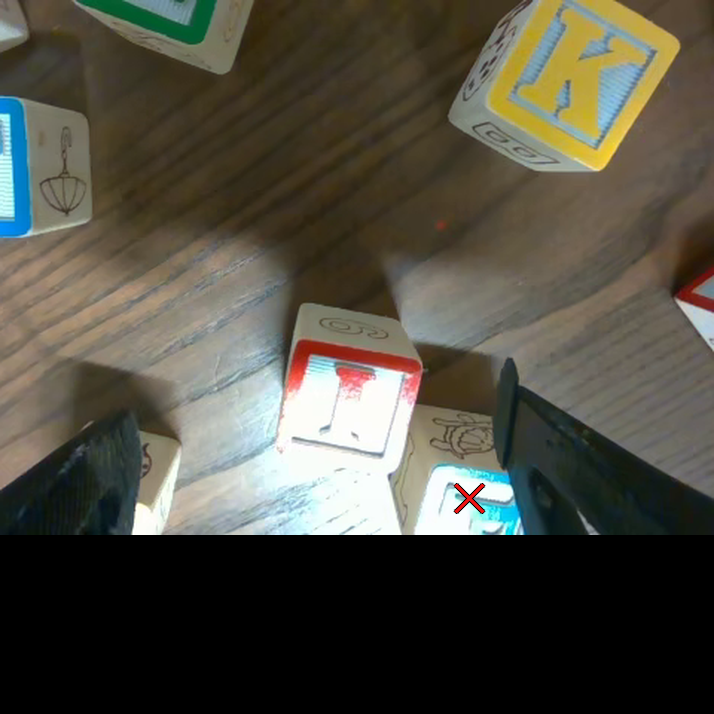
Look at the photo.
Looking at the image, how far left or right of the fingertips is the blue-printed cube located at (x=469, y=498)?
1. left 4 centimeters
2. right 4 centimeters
2

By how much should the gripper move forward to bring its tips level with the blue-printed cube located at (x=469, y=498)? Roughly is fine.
1 centimeter.

